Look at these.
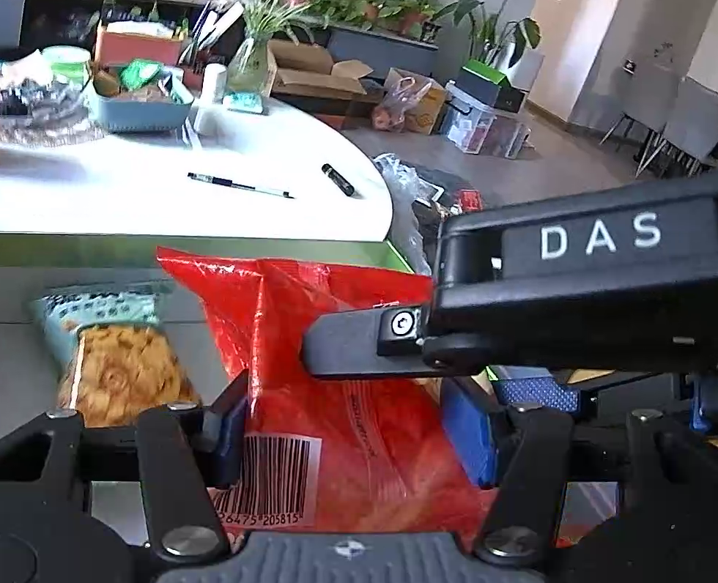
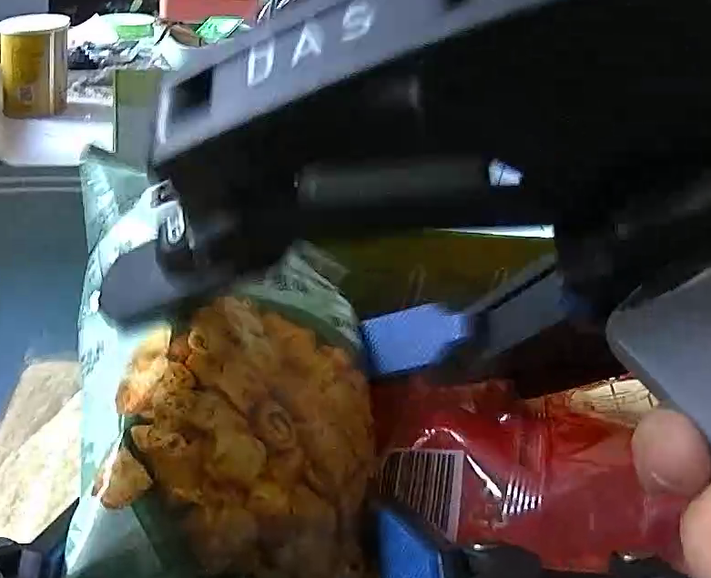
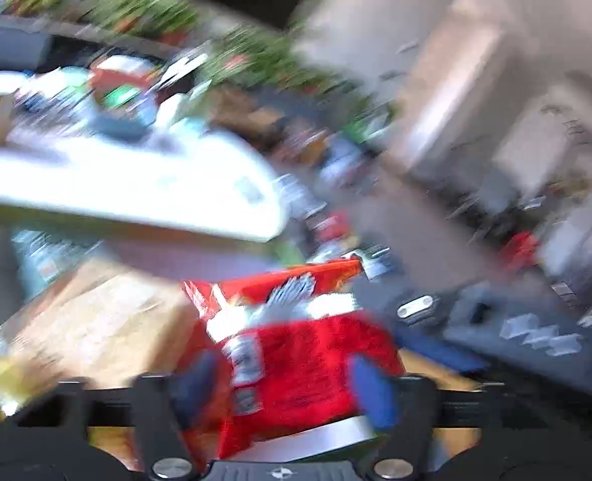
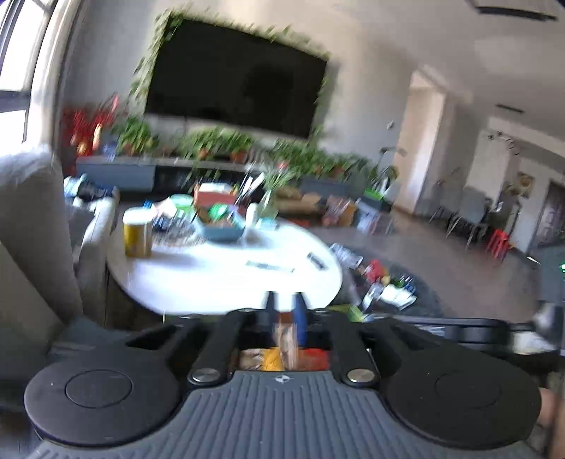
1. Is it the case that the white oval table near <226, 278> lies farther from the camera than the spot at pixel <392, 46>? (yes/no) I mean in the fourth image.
No
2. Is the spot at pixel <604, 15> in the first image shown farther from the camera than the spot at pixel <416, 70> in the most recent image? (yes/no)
Yes
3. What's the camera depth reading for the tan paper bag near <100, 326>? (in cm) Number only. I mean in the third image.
15.5
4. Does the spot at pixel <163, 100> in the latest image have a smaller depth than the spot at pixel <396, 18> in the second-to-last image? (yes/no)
Yes
